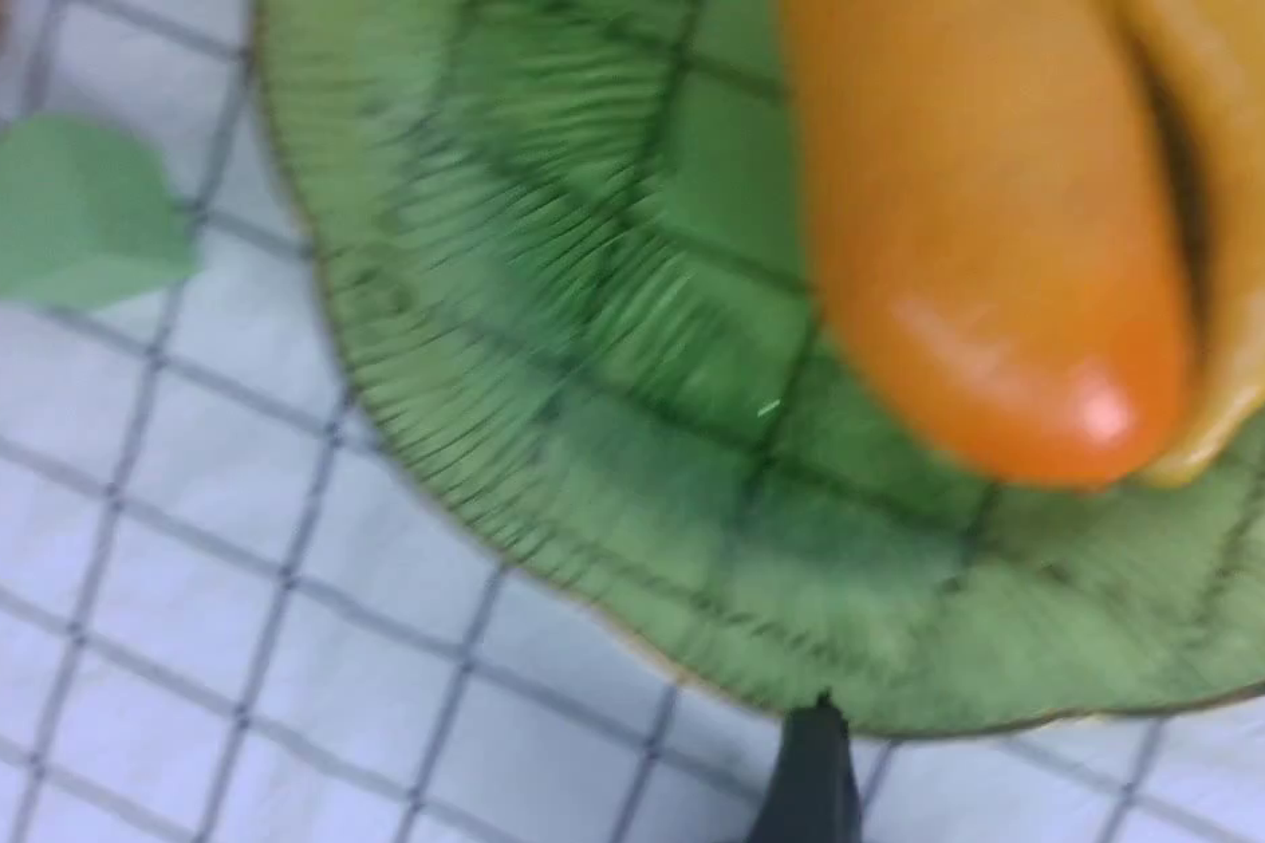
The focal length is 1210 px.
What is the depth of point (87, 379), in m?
0.295
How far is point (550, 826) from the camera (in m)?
0.288
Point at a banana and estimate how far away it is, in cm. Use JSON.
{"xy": [1261, 71], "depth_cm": 21.6}
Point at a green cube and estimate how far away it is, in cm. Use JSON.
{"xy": [70, 223], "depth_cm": 25.3}
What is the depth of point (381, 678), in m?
0.292
